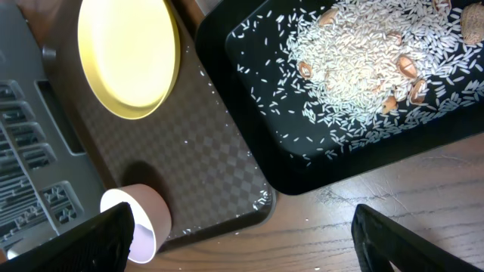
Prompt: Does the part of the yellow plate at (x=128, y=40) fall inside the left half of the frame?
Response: yes

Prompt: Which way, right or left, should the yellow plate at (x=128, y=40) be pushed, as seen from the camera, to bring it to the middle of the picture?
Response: right

